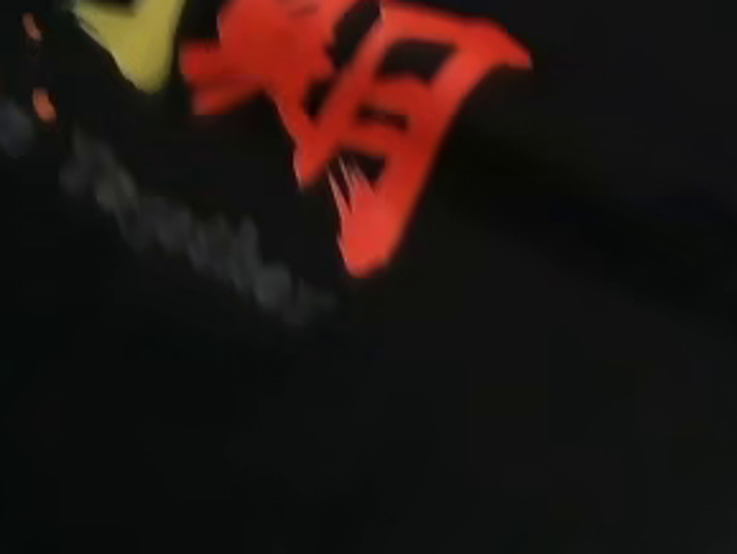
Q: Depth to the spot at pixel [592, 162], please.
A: The distance from the camera to the spot at pixel [592, 162] is 350 millimeters.
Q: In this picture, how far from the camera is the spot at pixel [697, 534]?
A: Measured from the camera, the spot at pixel [697, 534] is 338 millimeters away.
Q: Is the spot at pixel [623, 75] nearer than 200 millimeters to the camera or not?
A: no
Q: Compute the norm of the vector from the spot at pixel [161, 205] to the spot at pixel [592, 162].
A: The estimated distance from the spot at pixel [592, 162] to the spot at pixel [161, 205] is 98 millimeters.
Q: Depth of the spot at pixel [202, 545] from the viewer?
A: Looking through the camera, the spot at pixel [202, 545] is about 344 millimeters away.
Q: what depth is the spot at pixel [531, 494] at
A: The spot at pixel [531, 494] lies at roughly 341 millimeters from the camera.
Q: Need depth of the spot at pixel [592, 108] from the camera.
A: By my estimate, the spot at pixel [592, 108] is 351 millimeters from the camera.
